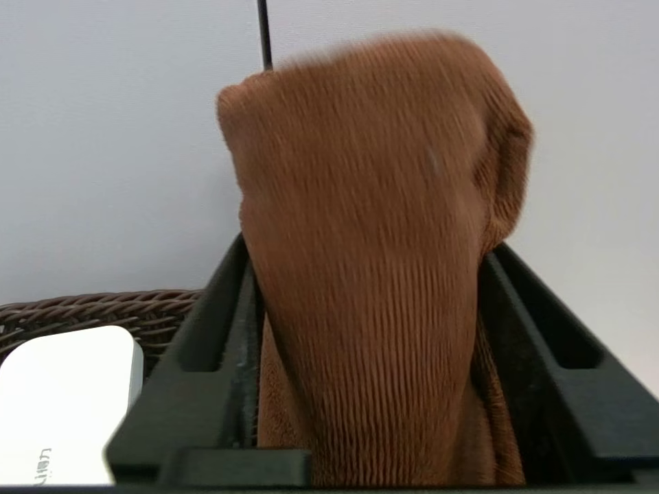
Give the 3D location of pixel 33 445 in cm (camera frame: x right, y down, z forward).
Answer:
(-11.9, 8.0, 17.6)

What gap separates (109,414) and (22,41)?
160 mm

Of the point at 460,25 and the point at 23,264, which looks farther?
the point at 23,264

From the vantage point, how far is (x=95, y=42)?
185 millimetres

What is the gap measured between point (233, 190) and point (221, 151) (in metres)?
0.019

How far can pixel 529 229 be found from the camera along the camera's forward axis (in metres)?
0.228

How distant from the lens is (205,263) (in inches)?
9.01

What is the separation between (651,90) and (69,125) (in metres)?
0.266

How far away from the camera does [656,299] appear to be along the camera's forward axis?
0.249m

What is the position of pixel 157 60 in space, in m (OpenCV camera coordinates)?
(-0.073, -0.080, 0.189)

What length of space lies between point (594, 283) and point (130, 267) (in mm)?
251

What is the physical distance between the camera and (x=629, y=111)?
8.06 inches

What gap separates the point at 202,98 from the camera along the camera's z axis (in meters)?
0.196

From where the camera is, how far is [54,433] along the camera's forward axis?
0.178 meters

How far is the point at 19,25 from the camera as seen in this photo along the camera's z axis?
18.1 cm

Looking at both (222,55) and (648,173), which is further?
(648,173)

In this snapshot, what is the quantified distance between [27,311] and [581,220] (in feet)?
0.941

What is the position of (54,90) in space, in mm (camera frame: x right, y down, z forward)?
(-120, -68, 192)

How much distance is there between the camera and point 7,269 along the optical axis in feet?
0.740

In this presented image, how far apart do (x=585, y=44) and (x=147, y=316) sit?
241mm

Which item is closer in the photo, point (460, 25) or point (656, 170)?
point (460, 25)
